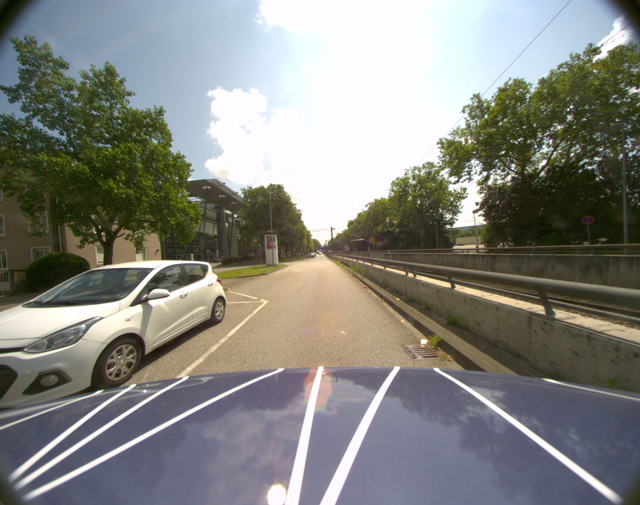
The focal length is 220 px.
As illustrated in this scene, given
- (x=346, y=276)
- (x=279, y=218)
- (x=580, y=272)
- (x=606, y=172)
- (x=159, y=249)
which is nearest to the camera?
(x=580, y=272)

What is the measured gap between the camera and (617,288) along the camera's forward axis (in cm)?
795

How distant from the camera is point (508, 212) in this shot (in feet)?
76.4

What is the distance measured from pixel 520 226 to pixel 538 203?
2.56 m

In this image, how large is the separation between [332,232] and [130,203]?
1461 inches

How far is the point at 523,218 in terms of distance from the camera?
2214 centimetres

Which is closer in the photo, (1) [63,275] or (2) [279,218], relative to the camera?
(1) [63,275]

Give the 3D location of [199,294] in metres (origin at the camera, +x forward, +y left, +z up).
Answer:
(4.51, 2.44, -0.79)

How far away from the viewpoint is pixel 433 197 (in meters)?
38.5

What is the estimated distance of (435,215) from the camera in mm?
39907

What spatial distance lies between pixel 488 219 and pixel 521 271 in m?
17.4

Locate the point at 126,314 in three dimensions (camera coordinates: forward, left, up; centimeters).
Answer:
(289, 251, -77)

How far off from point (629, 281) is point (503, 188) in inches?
852

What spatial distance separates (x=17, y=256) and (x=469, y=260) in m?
36.5

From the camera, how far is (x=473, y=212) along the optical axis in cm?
2861

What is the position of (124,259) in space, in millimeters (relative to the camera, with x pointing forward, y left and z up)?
(24600, 21534, -482)

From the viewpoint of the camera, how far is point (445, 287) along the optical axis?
14.0ft

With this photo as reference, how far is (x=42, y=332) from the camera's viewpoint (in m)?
2.47

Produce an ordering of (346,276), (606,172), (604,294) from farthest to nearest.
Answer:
(606,172)
(346,276)
(604,294)

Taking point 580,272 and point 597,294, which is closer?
point 597,294

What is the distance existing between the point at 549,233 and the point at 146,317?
31592mm

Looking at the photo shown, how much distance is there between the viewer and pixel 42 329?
253cm
